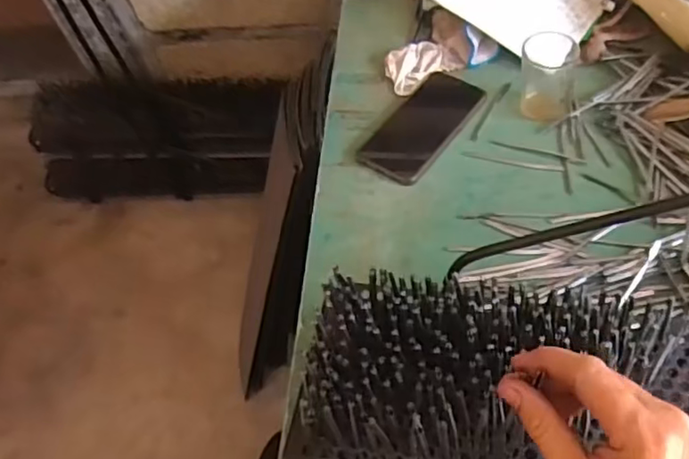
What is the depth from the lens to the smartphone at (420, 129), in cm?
66.6
